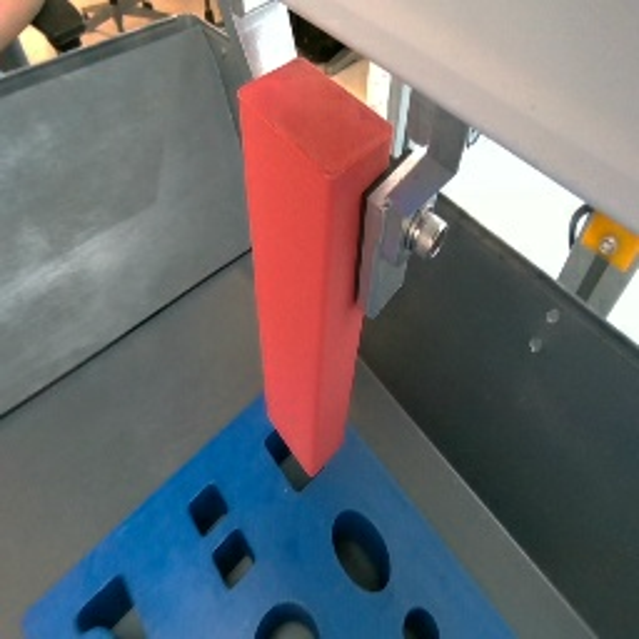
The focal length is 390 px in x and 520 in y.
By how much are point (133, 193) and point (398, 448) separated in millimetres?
339

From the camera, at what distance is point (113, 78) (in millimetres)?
415

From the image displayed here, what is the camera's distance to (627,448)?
9.50 inches

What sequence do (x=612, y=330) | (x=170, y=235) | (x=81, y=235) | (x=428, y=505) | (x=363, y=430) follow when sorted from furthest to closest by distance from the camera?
(x=170, y=235), (x=81, y=235), (x=363, y=430), (x=428, y=505), (x=612, y=330)

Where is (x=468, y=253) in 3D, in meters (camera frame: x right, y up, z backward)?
(0.117, 0.037, -0.292)

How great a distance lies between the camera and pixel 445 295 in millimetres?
314

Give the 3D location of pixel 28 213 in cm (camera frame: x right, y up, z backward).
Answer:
(-27.8, 7.8, -37.8)

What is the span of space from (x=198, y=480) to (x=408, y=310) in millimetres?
202

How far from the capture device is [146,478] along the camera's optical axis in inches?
13.29

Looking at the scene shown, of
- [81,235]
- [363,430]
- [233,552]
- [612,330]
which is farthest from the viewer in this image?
[81,235]

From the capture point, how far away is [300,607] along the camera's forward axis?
247mm

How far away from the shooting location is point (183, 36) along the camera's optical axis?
1.467 ft

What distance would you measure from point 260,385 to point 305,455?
0.601ft

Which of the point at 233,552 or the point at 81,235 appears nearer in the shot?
the point at 233,552

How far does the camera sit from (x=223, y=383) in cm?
38.6

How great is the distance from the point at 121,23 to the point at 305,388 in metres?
2.713

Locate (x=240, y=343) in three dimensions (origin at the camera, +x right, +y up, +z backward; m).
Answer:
(-0.075, -0.019, -0.410)

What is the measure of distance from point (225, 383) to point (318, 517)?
15.6cm

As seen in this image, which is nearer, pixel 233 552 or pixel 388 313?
pixel 233 552

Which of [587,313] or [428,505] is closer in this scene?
[587,313]

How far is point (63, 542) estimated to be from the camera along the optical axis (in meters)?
0.311

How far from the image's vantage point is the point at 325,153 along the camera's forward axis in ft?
0.346

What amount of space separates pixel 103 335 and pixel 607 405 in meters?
0.435
